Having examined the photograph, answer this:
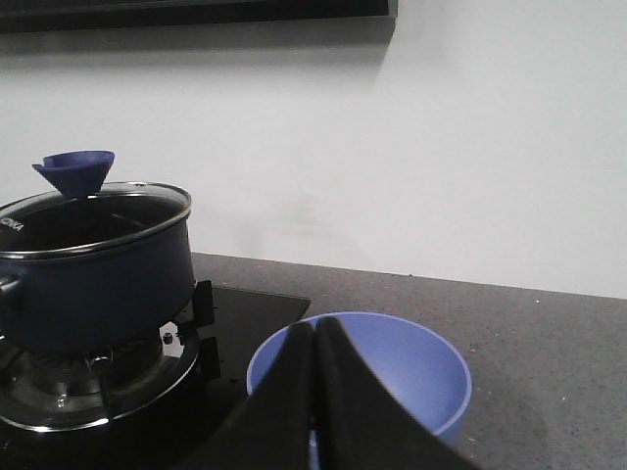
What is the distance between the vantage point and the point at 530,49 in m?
0.49

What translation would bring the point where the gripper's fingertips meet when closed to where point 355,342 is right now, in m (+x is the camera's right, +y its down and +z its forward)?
(0.032, 0.068, 0.292)

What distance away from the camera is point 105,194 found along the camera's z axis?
439 millimetres

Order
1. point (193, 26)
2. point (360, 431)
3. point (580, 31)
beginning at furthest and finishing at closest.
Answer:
1. point (193, 26)
2. point (580, 31)
3. point (360, 431)

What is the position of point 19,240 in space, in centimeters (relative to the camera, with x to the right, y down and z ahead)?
(-22.3, 1.2, 36.2)

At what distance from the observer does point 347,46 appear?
54.7 cm

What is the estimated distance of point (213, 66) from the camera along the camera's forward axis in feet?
1.99

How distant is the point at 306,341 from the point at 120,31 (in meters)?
0.65

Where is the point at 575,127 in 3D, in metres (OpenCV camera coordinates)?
(0.267, -0.100, 0.500)

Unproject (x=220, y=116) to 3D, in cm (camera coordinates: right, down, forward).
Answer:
(-12.6, -14.2, 62.6)

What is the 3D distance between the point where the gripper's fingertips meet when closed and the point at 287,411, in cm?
4.3

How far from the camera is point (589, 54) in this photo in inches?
18.70

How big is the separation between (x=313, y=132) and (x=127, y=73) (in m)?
0.27

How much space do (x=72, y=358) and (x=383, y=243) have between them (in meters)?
0.37

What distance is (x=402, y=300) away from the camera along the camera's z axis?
55.8 cm

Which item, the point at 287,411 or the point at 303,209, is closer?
the point at 287,411

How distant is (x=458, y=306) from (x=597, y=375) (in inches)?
5.98

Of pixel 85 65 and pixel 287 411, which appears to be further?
pixel 85 65

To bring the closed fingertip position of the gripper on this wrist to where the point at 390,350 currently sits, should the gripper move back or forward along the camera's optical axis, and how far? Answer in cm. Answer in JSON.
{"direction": "forward", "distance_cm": 27.9}

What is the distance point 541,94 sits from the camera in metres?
0.50

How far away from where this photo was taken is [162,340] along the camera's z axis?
1.530 feet

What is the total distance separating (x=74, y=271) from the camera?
33.8 cm

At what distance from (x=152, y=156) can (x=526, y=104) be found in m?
0.49

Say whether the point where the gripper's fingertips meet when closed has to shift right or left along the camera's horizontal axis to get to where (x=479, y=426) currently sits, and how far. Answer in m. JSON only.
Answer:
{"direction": "right", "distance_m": 0.124}

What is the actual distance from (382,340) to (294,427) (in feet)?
1.11

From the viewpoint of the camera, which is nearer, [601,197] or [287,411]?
[287,411]

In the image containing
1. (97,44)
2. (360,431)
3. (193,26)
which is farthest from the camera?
(97,44)
